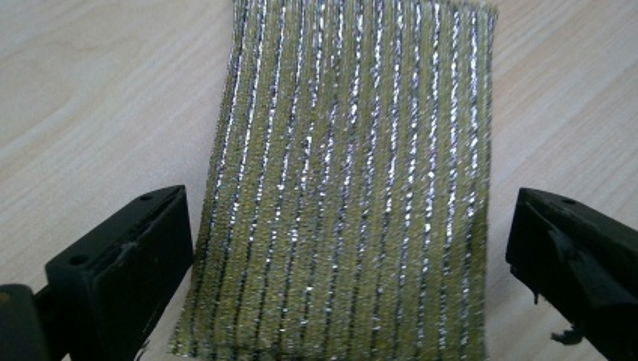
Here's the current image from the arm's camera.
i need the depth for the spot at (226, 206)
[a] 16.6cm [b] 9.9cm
b
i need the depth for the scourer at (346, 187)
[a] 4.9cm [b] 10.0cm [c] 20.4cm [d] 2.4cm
b
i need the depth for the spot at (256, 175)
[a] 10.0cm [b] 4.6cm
a
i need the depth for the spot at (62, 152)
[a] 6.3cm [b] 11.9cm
b
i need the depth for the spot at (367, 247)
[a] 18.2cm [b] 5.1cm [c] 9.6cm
c
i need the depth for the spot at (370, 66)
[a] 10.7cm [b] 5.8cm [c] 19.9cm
a
